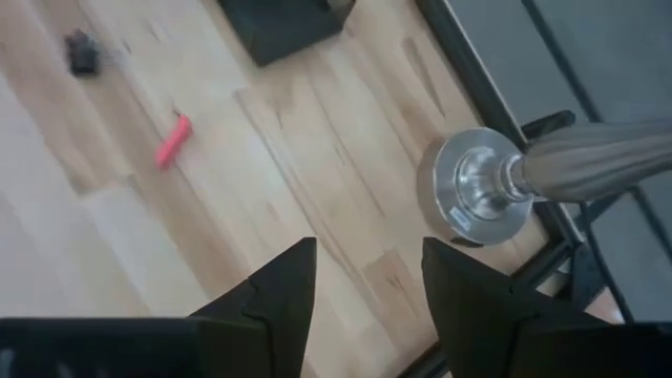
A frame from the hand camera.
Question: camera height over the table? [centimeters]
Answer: approximately 32.7cm

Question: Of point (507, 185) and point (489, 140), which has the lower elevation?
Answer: point (489, 140)

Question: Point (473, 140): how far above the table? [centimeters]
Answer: approximately 3.5cm

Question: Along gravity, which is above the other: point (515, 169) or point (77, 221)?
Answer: point (515, 169)

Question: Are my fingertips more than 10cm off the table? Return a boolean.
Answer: true

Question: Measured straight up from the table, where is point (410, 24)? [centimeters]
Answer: approximately 0.0cm

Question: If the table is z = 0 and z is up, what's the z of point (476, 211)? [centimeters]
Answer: approximately 3.9cm

